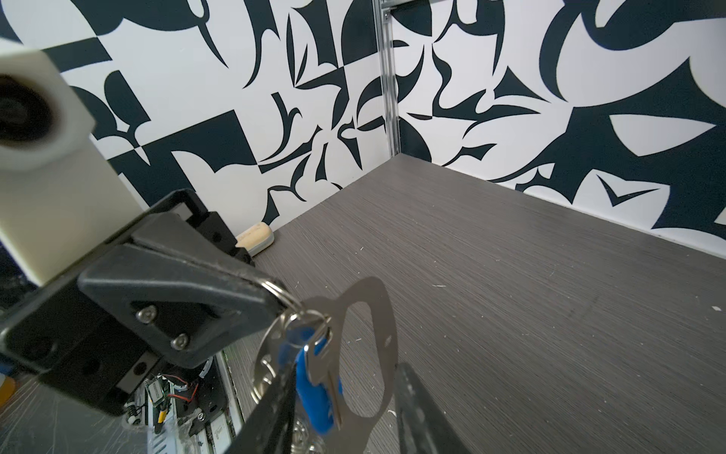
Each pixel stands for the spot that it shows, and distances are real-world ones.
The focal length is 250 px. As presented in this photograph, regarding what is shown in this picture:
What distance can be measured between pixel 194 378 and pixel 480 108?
2.637 ft

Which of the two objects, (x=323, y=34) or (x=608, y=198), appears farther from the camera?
(x=323, y=34)

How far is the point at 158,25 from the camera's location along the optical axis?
0.481 metres

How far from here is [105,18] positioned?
17.37 inches

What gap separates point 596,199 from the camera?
20.57 inches

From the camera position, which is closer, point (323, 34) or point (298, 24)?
point (298, 24)

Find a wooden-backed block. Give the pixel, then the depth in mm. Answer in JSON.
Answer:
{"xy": [255, 237], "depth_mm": 641}

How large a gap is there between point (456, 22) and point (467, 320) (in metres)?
0.612

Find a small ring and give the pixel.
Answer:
(280, 292)

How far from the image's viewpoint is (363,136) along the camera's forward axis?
854 millimetres

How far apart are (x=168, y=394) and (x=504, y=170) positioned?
0.826 m

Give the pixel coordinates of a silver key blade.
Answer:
[324, 367]

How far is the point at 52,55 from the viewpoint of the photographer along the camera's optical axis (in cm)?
42.5

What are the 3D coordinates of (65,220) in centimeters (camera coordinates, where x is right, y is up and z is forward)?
(-12.4, 0.4, 11.2)

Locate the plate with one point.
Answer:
(376, 312)

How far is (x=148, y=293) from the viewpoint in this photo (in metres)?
0.101

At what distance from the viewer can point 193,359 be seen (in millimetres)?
129

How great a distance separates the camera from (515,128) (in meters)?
0.588

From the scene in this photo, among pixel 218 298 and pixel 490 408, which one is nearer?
pixel 218 298

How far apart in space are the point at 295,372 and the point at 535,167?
70.4 cm

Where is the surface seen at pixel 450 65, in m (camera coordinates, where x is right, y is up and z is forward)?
(0.265, 0.390, 0.642)

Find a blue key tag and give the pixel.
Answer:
[314, 396]
